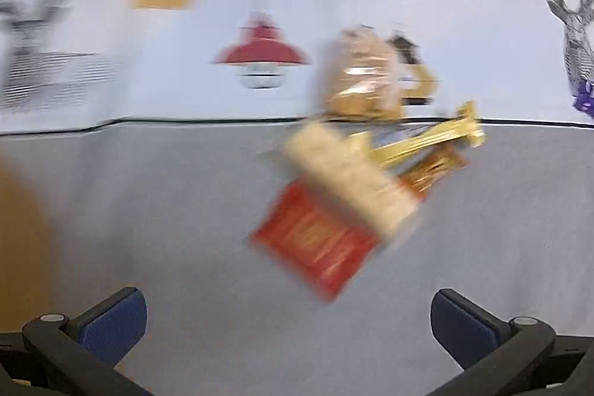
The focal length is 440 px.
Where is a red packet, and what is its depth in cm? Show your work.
Pixel: (312, 240)
Edge pixels: (273, 206), (355, 274)
Span in the image = √((355 - 273)² + (274 - 206)²) = 107 px
Real span ≈ 8.1 cm
Distance = focal length × real span / span in the image = 440 × 8.1 / 107 = 33.3 cm
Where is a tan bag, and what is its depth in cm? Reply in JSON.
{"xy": [362, 82], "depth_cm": 35.2}
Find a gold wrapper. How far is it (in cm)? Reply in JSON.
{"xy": [433, 141], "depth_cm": 34.6}
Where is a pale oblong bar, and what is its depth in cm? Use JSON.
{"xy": [351, 176], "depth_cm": 32.8}
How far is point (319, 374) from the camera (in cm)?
28.6
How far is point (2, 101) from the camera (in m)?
0.360
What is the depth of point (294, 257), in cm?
31.9
